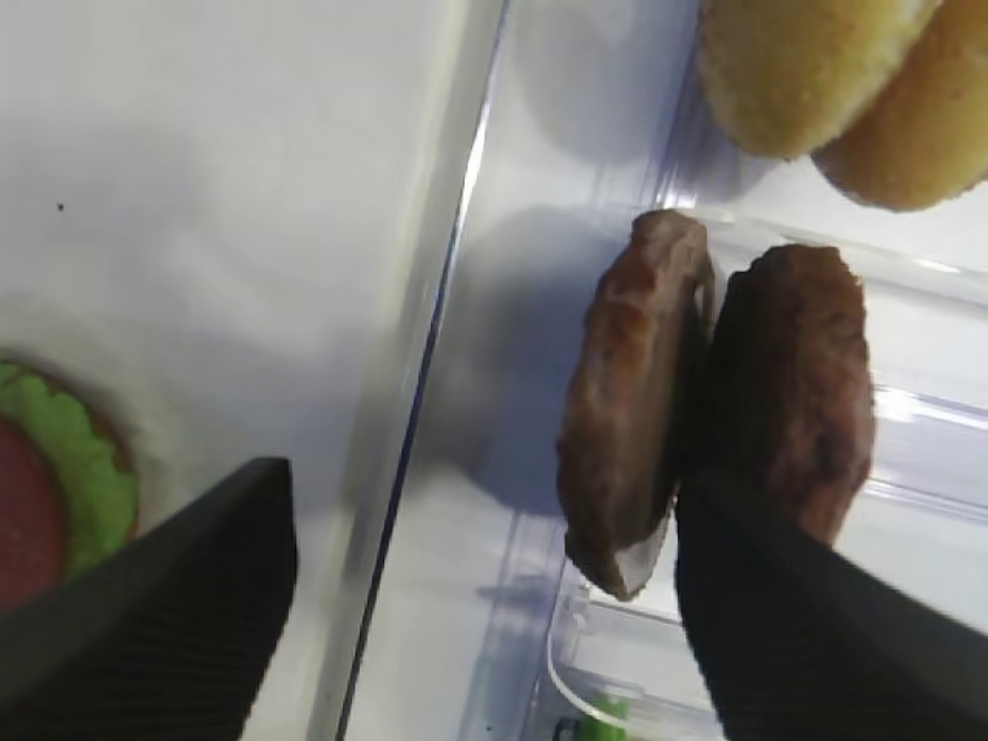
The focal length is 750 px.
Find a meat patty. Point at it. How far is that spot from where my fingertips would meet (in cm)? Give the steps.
Where the fingertips would meet: at (495, 501), depth: about 12.2 cm
Meat patty: at (642, 324), depth: about 14.9 cm
Forward = object depth - fingertip depth = 14.9 - 12.2 = 2.7 cm
Right of the fingertips: about 2.9 cm
Down from the fingertips: about -3.0 cm
Straight-line distance = sqrt(forward^2 + right^2 + down^2) = sqrt(2.7^2 + 2.9^2 + (-3.0)^2) = 5.0 cm
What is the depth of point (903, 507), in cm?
23.2
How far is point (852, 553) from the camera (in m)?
0.235
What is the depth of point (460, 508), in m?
0.243
